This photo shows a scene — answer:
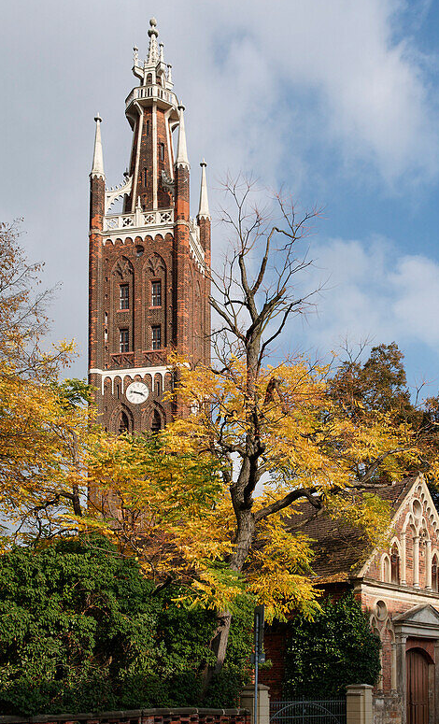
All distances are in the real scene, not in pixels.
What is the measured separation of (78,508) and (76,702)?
5710mm

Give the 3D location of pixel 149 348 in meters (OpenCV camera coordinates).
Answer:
(-4.47, -0.83, 55.58)

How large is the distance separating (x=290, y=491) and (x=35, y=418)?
7541mm

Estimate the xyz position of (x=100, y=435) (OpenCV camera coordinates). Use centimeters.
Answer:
(-305, 189, 2209)

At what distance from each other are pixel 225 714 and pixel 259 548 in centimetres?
477

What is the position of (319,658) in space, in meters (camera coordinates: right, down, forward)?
(2.94, 8.67, 24.92)

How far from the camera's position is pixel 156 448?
23026mm

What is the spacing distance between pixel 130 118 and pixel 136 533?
51.6m

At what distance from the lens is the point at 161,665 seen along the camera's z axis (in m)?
18.6

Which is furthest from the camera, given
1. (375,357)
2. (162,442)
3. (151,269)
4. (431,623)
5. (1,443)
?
(151,269)

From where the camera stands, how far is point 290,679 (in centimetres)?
2539

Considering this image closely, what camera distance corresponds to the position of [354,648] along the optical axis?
2444cm

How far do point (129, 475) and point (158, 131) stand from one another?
48.8 metres

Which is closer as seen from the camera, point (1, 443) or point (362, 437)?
point (1, 443)

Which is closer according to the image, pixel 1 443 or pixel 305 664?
pixel 1 443

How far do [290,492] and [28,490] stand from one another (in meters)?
6.92

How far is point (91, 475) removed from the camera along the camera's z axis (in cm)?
2141

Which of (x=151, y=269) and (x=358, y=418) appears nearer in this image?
(x=358, y=418)

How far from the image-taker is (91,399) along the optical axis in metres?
24.1

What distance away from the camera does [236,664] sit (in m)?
20.7

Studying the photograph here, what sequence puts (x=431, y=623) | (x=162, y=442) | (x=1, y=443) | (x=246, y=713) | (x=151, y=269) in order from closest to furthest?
(x=1, y=443) → (x=246, y=713) → (x=162, y=442) → (x=431, y=623) → (x=151, y=269)

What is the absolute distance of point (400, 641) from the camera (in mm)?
26399

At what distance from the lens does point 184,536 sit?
1919cm
